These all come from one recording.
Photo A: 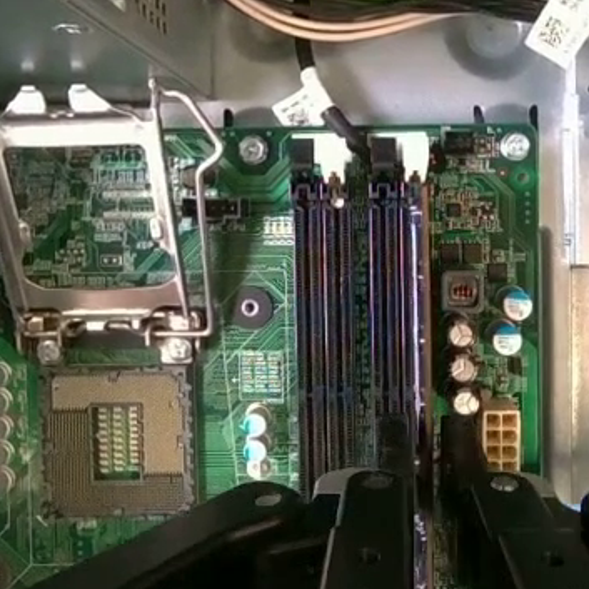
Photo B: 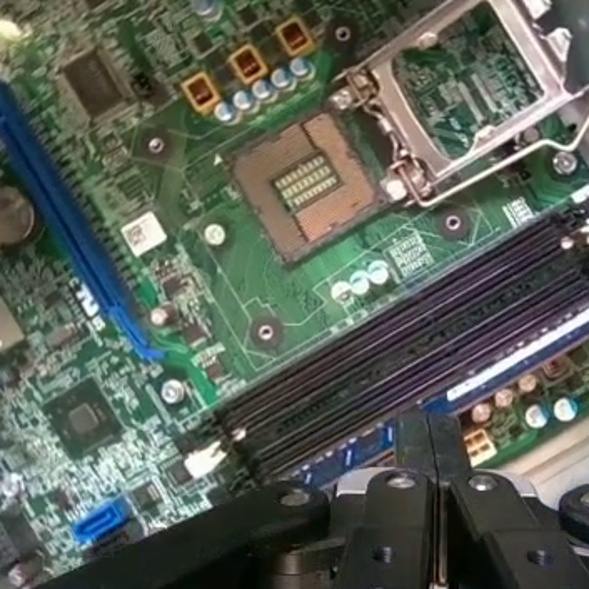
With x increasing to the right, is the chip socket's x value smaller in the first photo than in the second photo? yes
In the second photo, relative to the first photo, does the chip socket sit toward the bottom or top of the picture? top
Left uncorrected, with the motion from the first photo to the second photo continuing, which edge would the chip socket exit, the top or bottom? top
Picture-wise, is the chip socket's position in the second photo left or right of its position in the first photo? right
